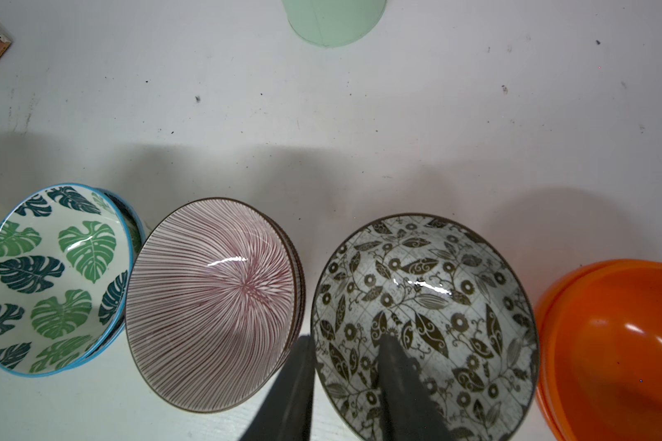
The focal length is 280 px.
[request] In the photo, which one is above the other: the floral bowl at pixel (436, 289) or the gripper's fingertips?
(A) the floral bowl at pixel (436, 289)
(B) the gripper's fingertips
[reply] (A) the floral bowl at pixel (436, 289)
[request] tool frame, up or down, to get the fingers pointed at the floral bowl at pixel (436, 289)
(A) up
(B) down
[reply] (B) down
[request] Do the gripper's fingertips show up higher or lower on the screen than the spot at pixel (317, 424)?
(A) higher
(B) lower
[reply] (A) higher
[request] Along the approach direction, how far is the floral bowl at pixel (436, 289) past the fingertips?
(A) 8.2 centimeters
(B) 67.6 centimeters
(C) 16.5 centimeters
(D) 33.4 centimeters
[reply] (A) 8.2 centimeters
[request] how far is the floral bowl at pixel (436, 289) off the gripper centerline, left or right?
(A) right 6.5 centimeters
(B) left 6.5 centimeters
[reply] (A) right 6.5 centimeters
